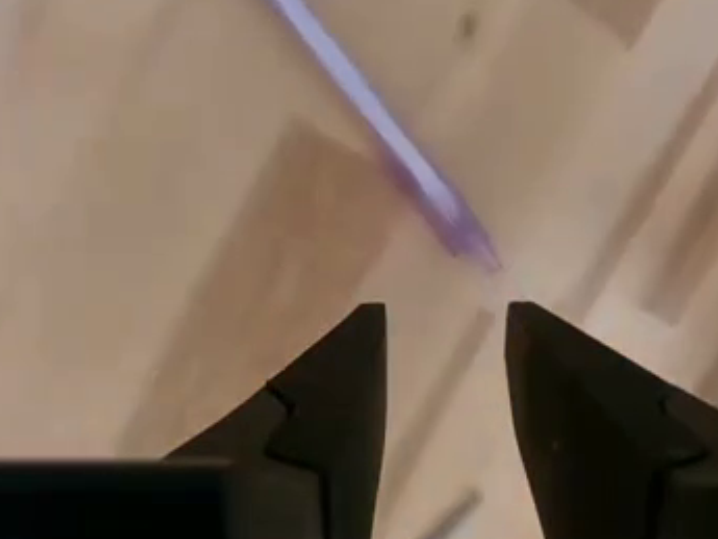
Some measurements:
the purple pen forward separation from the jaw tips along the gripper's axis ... 4.3in
